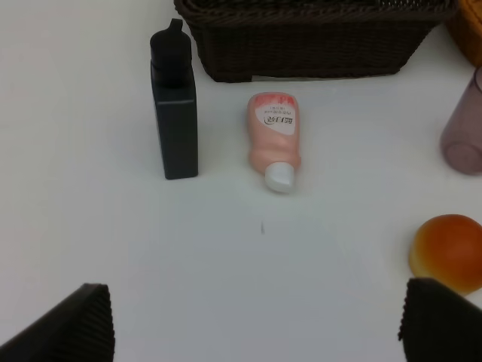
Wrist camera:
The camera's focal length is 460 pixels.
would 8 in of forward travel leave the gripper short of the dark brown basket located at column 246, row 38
Yes

